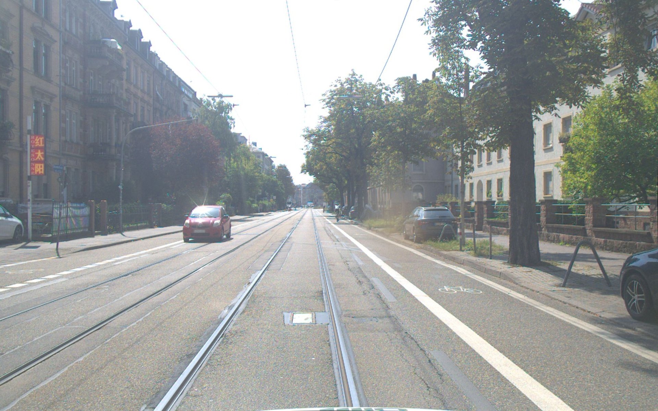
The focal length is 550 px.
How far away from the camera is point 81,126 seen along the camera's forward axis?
1585 inches

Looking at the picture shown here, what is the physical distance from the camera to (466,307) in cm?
847

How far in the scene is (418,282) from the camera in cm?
1125

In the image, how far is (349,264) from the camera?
14.4m

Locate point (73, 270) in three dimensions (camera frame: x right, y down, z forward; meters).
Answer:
(-6.21, 1.56, 13.17)

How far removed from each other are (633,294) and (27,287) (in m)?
10.2

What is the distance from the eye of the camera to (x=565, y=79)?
496 inches

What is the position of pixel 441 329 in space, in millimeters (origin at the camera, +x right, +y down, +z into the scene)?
(1314, 1489, 6794)

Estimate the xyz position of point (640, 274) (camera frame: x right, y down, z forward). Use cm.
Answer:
(419, 94, 757)

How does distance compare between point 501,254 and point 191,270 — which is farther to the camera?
point 501,254

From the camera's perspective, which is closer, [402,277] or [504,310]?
[504,310]

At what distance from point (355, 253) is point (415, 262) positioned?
3220 millimetres

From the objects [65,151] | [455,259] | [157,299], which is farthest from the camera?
[65,151]

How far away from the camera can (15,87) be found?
31395 mm

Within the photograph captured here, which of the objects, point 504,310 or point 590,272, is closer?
point 504,310

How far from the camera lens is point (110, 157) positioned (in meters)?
41.3

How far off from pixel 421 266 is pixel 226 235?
1262 cm

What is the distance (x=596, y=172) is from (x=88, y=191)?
114 feet

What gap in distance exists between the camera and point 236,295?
9364 millimetres

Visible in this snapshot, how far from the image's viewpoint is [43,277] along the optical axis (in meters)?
11.7

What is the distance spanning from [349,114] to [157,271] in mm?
41890

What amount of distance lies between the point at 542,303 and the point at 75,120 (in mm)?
38523

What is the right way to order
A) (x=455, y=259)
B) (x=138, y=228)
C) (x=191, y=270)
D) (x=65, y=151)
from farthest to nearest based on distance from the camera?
(x=65, y=151)
(x=138, y=228)
(x=455, y=259)
(x=191, y=270)
